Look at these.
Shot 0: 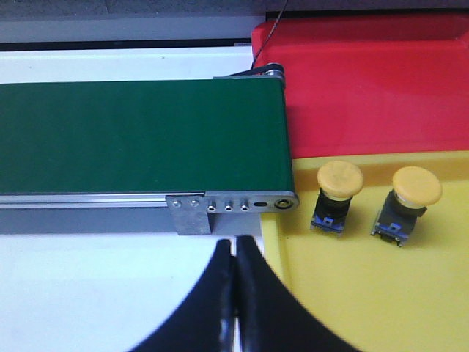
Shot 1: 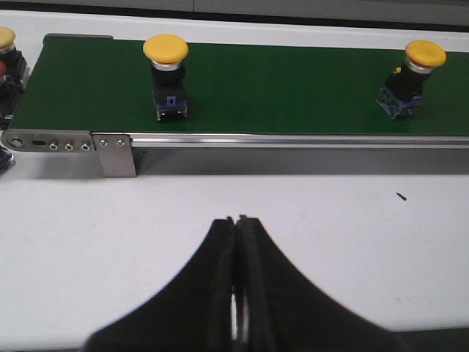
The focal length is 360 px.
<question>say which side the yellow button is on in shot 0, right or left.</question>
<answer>right</answer>
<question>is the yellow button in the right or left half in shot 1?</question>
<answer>left</answer>
